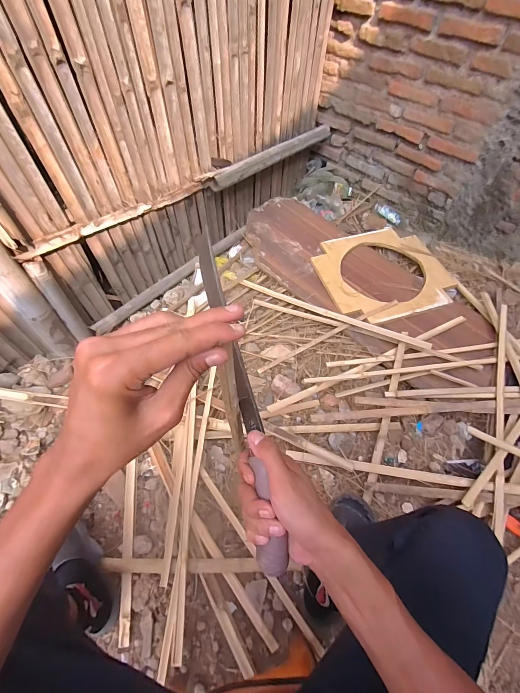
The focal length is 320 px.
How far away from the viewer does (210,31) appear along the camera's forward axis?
90.0 cm

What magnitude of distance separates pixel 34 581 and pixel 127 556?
665 mm

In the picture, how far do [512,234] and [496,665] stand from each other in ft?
4.498

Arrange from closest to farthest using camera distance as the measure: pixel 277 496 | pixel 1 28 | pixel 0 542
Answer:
pixel 0 542, pixel 277 496, pixel 1 28

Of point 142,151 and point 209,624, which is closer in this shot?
point 209,624

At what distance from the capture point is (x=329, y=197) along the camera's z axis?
155.0 centimetres

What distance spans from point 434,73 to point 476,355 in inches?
40.20

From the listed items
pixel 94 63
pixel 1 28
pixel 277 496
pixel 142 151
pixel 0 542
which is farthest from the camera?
pixel 142 151

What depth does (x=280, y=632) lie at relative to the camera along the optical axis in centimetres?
72.9

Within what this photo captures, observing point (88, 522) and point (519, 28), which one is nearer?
point (88, 522)

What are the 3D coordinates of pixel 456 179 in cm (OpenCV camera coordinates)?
(78.7, -67.1, 129.5)

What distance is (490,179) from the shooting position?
1220 millimetres

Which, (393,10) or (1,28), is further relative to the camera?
(393,10)

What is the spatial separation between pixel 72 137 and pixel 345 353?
97.9cm

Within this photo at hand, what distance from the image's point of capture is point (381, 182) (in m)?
1.502

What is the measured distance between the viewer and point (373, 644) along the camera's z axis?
30.0cm

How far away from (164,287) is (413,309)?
0.920 m

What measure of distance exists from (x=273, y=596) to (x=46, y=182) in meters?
1.144

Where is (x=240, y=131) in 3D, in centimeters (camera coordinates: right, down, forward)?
(-7.1, -77.6, 116.6)

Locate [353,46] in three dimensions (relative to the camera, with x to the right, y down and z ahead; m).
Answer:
(0.375, -1.197, 1.290)

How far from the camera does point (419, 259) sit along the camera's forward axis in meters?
1.274

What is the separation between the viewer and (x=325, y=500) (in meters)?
0.893

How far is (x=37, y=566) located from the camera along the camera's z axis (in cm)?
22.8
